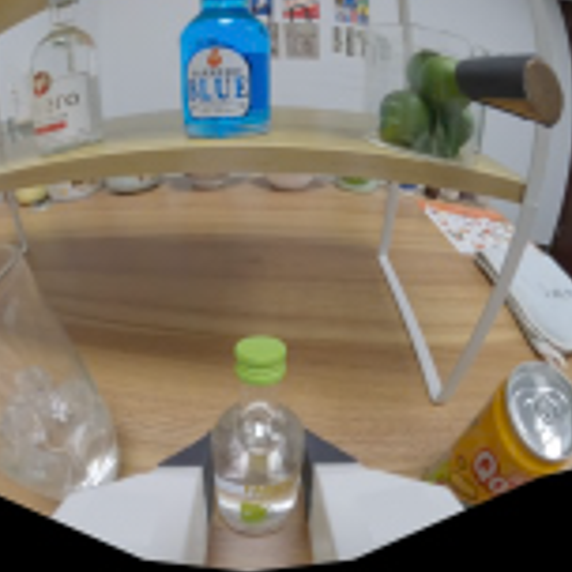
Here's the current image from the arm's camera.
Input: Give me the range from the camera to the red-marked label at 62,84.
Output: 10.3cm
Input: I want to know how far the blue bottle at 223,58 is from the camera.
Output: 10.3cm
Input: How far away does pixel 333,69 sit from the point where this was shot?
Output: 154.6cm
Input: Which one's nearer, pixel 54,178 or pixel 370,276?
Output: Pixel 54,178
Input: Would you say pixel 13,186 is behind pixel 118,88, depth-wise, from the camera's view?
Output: No
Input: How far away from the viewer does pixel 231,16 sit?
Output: 9.7cm
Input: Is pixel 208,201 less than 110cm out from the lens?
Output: Yes
